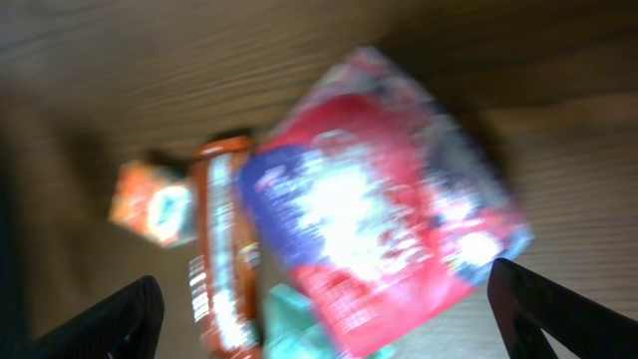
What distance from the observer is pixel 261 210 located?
0.618 ft

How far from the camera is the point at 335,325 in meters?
0.173

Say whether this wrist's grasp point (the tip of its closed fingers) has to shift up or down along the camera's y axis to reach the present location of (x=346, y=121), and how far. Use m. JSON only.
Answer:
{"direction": "up", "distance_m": 0.063}

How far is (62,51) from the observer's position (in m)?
0.349

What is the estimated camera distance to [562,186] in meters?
0.176

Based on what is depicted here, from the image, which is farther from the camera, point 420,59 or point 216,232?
point 216,232

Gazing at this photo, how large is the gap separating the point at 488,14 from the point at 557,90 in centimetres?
5.8

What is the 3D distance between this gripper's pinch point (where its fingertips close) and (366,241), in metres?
0.067

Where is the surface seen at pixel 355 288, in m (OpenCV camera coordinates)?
(0.020, 0.056, 0.165)

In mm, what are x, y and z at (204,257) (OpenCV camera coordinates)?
(-85, 61, 247)

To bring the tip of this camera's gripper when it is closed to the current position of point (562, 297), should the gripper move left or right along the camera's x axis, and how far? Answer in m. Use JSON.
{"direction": "right", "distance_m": 0.052}

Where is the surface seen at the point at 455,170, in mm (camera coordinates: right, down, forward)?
(63, -4, 146)

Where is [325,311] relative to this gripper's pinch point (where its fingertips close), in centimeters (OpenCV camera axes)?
(0.5, 3.7, 8.0)

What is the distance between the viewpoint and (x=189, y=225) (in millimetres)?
260

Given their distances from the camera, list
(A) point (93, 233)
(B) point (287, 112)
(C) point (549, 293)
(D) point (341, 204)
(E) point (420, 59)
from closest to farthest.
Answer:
(C) point (549, 293), (D) point (341, 204), (E) point (420, 59), (B) point (287, 112), (A) point (93, 233)

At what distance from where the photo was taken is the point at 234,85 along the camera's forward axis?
26.1cm

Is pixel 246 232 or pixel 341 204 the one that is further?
pixel 246 232

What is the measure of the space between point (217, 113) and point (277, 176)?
120 mm

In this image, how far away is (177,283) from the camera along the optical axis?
0.292 metres

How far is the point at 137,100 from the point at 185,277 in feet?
0.566

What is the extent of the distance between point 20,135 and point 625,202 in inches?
22.29

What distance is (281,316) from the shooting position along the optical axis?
21.3 cm

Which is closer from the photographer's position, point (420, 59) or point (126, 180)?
point (420, 59)

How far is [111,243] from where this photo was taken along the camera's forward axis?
0.328 metres

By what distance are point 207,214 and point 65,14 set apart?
0.294 metres

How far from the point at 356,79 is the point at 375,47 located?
6.5 cm

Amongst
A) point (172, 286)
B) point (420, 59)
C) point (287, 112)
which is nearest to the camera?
point (420, 59)
